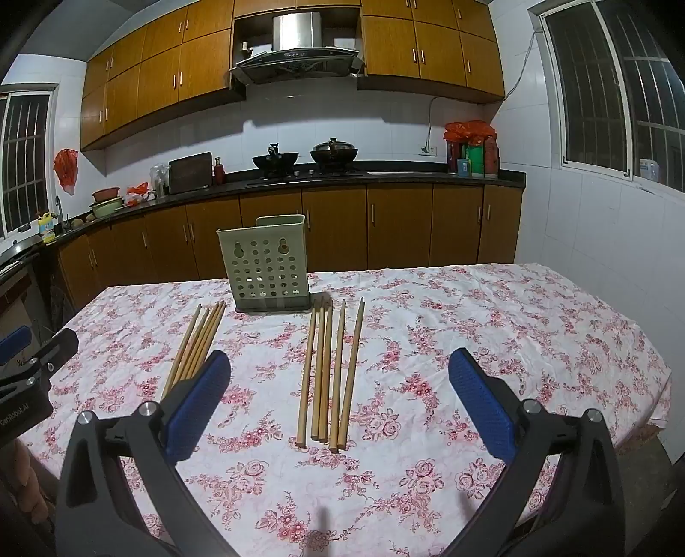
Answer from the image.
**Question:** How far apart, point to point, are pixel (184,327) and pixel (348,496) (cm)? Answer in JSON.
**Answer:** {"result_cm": 36.0}

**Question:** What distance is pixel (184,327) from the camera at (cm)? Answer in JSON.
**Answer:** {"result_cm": 38.0}

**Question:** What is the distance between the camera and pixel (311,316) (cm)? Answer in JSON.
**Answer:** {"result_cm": 40.0}

